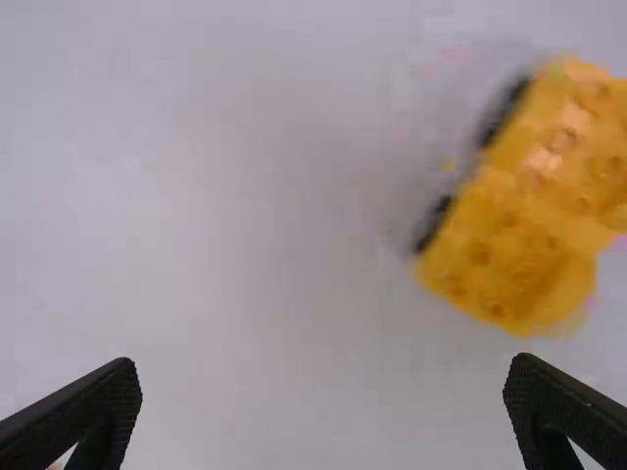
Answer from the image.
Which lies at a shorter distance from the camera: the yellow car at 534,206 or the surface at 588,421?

The surface at 588,421

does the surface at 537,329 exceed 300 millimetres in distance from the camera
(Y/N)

N

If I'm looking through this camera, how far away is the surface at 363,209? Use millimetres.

174 millimetres

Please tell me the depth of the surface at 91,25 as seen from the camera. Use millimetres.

183 millimetres

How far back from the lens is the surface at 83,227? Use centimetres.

22.1 centimetres

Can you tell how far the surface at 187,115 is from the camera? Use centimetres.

18.3 centimetres

